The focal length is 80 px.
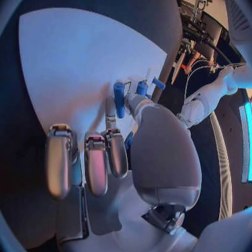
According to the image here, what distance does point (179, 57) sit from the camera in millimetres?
1146

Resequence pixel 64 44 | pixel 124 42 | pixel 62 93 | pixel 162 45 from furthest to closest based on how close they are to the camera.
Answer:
pixel 162 45
pixel 124 42
pixel 62 93
pixel 64 44

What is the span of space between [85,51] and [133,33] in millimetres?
78

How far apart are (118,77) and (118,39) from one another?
1.86 inches

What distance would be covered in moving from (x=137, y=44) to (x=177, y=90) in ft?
6.96

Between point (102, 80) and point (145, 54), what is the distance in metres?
0.12

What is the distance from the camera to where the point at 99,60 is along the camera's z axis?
3.20 inches

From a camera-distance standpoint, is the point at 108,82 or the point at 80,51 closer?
the point at 80,51

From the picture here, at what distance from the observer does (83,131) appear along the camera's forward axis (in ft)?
0.38

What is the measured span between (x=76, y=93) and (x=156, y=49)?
0.706 ft

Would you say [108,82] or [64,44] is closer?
[64,44]

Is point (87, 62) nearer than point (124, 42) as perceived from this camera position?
Yes

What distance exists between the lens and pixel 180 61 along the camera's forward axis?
1.14 m

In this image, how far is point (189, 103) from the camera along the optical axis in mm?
330

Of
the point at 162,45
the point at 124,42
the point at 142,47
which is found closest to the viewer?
the point at 124,42

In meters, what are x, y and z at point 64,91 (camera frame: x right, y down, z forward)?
(-0.060, -0.026, 0.065)

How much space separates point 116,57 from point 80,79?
0.06m

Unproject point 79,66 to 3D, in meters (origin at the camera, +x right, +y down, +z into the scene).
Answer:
(-0.045, -0.046, 0.066)

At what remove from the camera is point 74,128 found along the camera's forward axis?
9.8cm

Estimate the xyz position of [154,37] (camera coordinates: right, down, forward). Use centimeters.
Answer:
(6.5, -16.0, 14.2)

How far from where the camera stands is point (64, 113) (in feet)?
0.25

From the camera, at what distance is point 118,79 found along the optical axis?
126 millimetres

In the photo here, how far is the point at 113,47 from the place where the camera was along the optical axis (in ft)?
0.28
